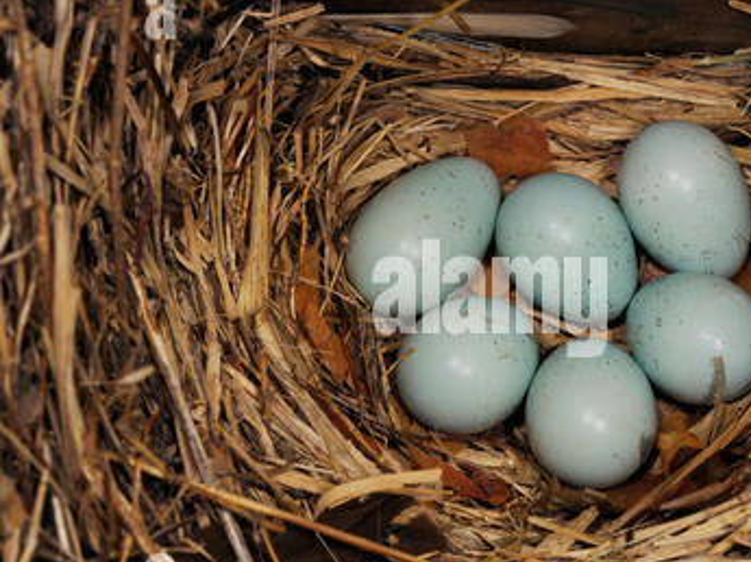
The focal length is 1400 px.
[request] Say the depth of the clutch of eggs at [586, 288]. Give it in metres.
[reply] Estimated at 0.225 m.
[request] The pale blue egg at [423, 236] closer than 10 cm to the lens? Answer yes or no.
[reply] No.
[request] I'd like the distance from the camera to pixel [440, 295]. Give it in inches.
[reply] 9.0 in, roughly.
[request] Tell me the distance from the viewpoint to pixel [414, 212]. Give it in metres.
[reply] The camera is 0.224 m from pixel [414, 212].
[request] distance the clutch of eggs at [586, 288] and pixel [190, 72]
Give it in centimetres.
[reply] Looks like 7.0 cm.
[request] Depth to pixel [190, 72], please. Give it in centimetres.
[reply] Close to 21.4 cm.
